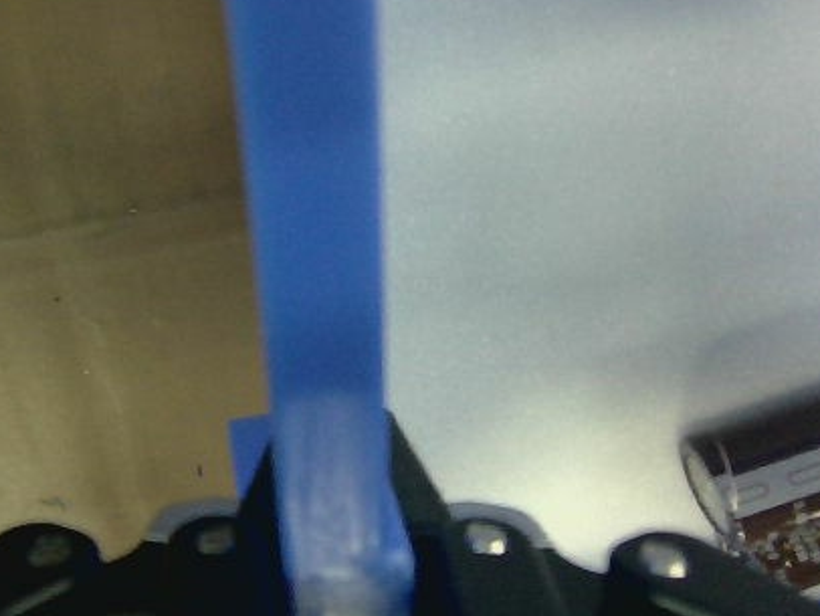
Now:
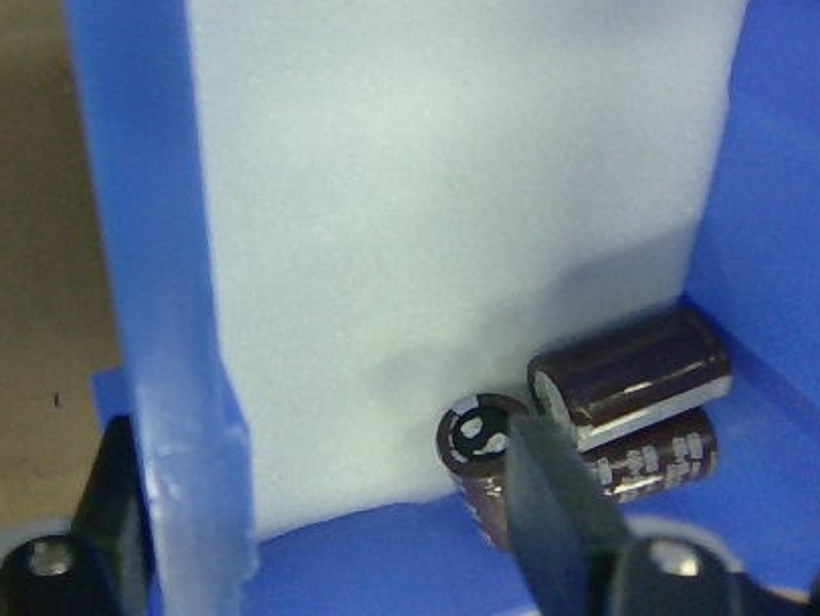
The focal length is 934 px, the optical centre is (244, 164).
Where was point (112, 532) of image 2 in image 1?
on the gripper
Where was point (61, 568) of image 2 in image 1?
on the gripper
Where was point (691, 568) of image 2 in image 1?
on the gripper
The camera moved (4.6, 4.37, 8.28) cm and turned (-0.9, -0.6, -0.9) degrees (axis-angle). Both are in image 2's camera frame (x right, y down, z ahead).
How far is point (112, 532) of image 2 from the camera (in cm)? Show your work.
Match in image 1: it moves with the camera, so can't triangulate
Estimated depth ≈ 12.1 cm
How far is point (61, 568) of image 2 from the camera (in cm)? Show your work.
Match in image 1: it moves with the camera, so can't triangulate
Estimated depth ≈ 10.8 cm
